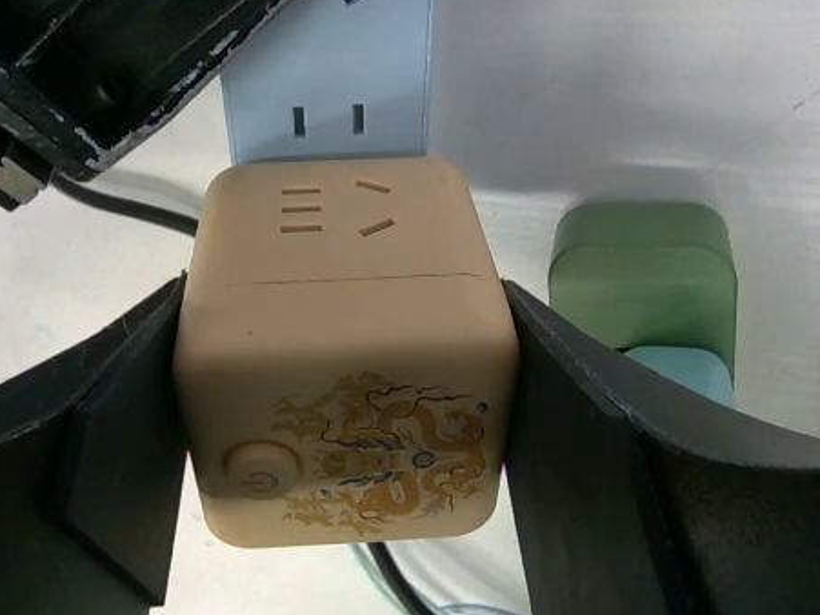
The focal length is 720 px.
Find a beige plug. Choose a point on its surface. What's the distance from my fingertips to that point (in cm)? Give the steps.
Where the fingertips would meet: pixel (347, 292), depth ≈ 14.9 cm
Beige plug: pixel (346, 353), depth ≈ 10.9 cm
Forward = object depth - fingertip depth = 10.9 - 14.9 = -4.0 cm
Right of the fingertips ≈ 0.0 cm
Down from the fingertips ≈ 0.5 cm
Total distance = √(forward² + right² + down²) = √((-4.0)² + 0.0² + 0.5²) = 4.0 cm
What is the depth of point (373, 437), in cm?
11.8
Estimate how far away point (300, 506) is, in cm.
12.7
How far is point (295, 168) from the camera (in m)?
0.149
